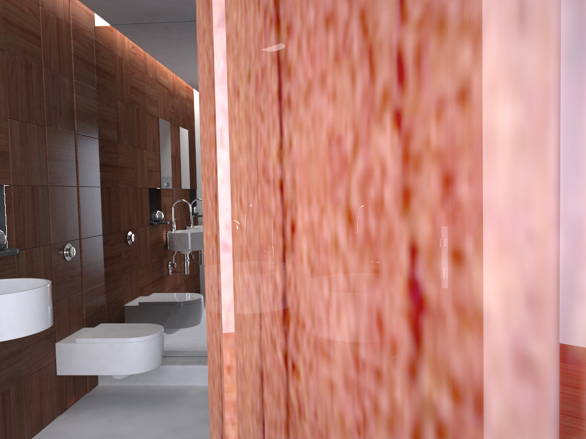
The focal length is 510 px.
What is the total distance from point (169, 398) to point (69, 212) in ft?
4.08

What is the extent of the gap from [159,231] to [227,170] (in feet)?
9.70

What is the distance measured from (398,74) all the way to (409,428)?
0.48ft

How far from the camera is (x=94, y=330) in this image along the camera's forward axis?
294 cm

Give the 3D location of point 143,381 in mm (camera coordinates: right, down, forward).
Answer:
(-950, 1034, 3235)

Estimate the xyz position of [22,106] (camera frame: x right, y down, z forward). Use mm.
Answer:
(-1345, -561, 2519)

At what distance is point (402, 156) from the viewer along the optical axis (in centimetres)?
21

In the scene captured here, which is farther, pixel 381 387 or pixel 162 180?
pixel 162 180

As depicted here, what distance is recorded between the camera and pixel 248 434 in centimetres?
45

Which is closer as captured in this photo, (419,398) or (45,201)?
(419,398)

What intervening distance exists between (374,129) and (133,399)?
10.3 feet

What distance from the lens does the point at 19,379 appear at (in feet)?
8.05

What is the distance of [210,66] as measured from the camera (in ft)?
1.69

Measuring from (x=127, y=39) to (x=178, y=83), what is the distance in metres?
0.44

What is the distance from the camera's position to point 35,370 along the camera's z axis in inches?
102

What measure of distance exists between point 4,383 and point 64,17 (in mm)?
2017

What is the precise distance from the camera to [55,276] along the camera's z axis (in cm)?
279

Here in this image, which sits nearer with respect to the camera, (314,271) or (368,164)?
(368,164)

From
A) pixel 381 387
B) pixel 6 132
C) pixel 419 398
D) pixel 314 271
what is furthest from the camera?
pixel 6 132

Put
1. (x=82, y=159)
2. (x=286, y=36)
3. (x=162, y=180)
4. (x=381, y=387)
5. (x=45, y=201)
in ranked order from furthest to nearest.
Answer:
(x=162, y=180) > (x=82, y=159) > (x=45, y=201) > (x=286, y=36) > (x=381, y=387)

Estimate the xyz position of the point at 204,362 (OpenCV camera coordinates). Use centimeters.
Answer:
(-57, 92, 327)

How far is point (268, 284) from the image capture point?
381mm

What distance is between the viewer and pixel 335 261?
27 cm
